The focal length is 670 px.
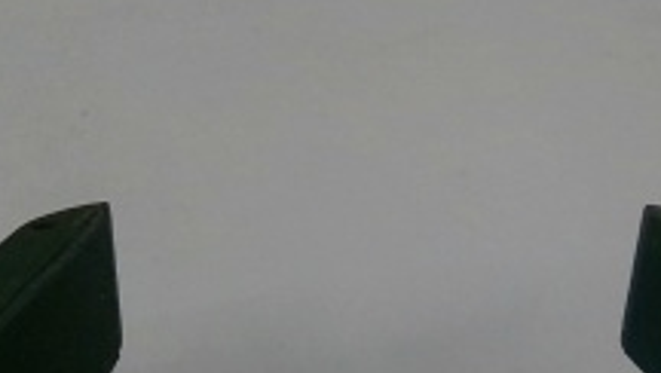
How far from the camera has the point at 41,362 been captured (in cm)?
7.6

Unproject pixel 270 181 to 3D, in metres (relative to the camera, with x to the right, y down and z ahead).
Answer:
(-0.019, -0.001, 0.217)

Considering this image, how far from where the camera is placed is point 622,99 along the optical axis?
0.869 ft

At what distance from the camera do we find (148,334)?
6.90 inches

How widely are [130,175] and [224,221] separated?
3.5 centimetres

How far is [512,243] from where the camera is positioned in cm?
20.9

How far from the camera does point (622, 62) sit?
0.926 feet

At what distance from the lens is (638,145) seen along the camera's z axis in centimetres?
24.8

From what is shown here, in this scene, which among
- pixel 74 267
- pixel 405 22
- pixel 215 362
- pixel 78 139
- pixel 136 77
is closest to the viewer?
pixel 74 267

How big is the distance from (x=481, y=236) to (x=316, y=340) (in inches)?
2.58

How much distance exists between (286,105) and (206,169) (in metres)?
0.042

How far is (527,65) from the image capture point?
0.274 meters

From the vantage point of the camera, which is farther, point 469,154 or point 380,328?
point 469,154

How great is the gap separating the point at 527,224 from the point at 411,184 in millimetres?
40

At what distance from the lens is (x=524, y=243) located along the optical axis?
210mm

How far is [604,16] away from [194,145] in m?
0.198

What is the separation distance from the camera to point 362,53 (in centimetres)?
26.8

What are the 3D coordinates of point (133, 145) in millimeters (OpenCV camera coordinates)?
(-65, -13, 222)

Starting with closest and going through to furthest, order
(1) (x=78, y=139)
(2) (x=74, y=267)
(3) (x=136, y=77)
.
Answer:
(2) (x=74, y=267) → (1) (x=78, y=139) → (3) (x=136, y=77)

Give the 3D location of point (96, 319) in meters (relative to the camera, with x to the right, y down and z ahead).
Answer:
(-0.032, 0.018, 0.090)

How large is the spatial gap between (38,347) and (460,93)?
0.208 m

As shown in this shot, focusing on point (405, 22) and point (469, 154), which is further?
point (405, 22)

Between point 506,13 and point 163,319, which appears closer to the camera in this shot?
point 163,319
